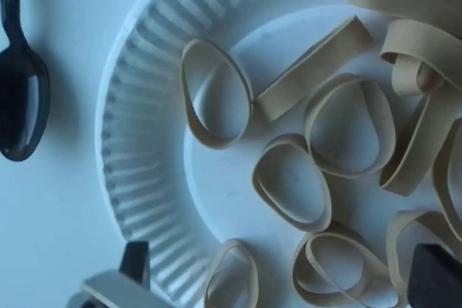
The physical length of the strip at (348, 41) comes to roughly 5.5 cm.
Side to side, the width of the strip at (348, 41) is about 1.5 cm.
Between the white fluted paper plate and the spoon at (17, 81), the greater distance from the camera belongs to the spoon.
